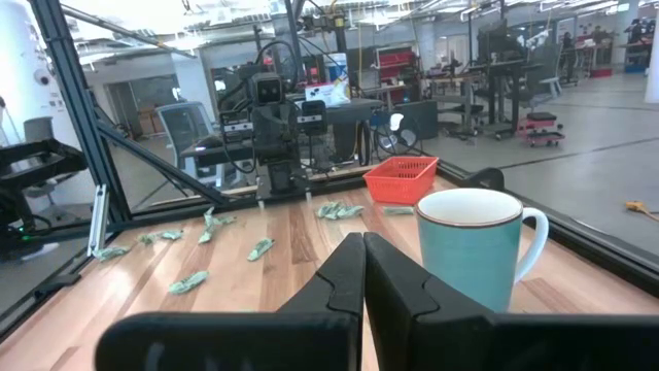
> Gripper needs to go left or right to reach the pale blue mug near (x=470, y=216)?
right
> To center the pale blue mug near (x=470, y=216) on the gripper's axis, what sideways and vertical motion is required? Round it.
4 inches right / 3 inches down
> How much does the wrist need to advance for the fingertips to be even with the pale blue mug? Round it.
7 inches
